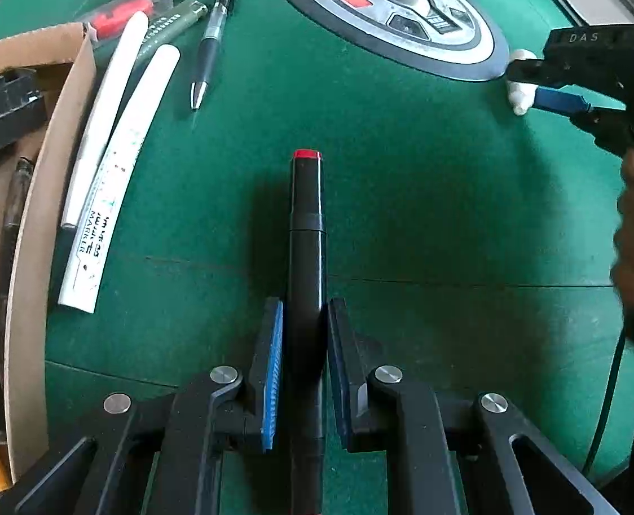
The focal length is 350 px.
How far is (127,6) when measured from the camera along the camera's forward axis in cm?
15.6

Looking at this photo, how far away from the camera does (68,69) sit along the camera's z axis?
12.4cm

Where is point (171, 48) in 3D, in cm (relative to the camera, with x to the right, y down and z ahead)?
(-7.7, -11.0, 14.9)

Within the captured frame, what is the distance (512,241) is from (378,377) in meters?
0.14

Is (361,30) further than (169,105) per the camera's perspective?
Yes

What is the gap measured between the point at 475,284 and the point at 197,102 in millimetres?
161

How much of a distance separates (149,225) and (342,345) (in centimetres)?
9.2

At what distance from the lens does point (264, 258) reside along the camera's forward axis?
139 millimetres

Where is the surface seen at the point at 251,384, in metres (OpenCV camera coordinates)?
(-0.015, 0.031, 0.079)

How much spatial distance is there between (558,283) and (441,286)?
3.46 inches

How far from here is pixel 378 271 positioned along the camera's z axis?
0.486 ft

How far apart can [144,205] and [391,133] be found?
0.422ft

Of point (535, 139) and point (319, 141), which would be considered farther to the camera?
point (535, 139)

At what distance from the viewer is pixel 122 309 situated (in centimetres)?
11.8

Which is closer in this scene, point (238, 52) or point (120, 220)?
point (120, 220)

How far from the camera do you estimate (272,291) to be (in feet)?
0.44

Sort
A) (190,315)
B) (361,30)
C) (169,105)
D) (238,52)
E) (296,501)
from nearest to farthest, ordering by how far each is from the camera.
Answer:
(296,501) → (190,315) → (169,105) → (238,52) → (361,30)

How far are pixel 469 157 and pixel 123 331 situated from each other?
0.642ft

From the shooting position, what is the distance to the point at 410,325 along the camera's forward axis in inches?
5.65

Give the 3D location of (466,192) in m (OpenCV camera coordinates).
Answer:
(0.081, -0.034, 0.175)

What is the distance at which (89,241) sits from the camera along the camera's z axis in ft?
0.36

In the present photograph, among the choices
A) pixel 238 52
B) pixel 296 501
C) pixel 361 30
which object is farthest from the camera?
pixel 361 30

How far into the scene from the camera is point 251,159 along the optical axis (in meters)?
0.15
